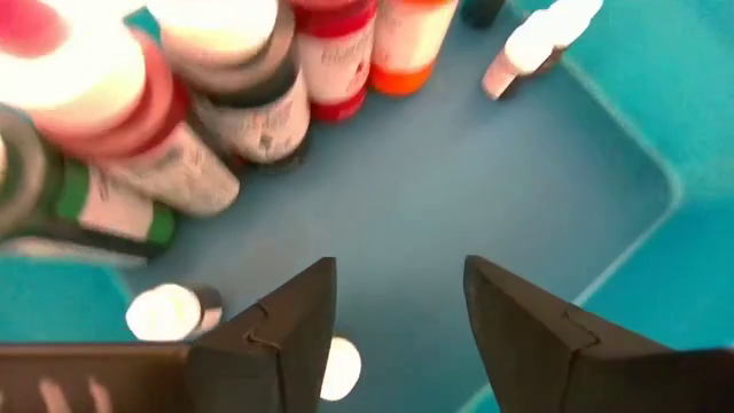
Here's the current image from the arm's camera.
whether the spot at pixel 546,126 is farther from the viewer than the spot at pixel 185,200 yes
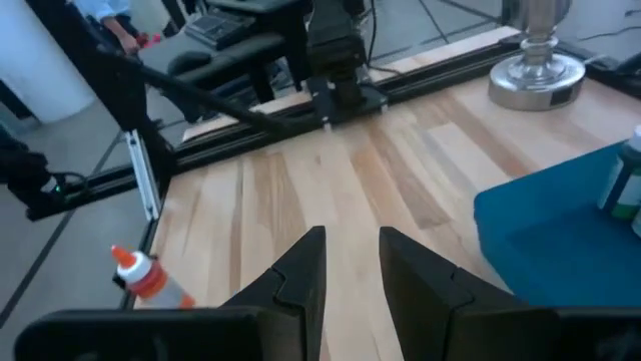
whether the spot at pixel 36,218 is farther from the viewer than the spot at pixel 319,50 yes
